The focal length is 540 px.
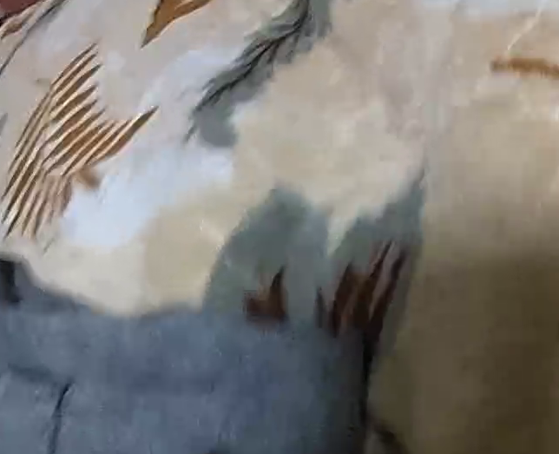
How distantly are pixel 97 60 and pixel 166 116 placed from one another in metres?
0.13

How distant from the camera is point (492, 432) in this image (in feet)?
0.34

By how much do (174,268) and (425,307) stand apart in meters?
0.10

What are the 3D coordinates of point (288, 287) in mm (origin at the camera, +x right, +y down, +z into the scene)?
(3, 19, 167)

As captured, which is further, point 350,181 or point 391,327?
point 350,181

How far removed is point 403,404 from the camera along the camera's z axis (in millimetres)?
125

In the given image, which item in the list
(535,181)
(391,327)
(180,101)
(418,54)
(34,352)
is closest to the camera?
(535,181)

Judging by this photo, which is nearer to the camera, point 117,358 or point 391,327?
point 391,327

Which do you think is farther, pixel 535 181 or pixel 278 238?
pixel 278 238

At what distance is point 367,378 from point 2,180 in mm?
313

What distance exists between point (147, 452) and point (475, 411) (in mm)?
100

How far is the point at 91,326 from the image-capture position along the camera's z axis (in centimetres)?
18.8

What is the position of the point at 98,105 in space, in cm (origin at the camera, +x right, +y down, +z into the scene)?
(-10.7, -7.7, 30.4)

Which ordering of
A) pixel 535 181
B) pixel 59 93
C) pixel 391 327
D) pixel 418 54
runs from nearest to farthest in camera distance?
pixel 535 181, pixel 391 327, pixel 418 54, pixel 59 93

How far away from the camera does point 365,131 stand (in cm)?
17.4

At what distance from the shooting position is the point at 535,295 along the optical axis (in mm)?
109

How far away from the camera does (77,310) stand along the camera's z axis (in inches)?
7.96

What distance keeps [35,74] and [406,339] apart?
0.39 m

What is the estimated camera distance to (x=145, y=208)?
0.723 feet

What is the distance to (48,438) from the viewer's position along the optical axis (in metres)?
0.18

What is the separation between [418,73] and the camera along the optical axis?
15.8 centimetres

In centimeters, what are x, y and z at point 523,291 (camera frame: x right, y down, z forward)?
(5.5, 1.2, 11.2)
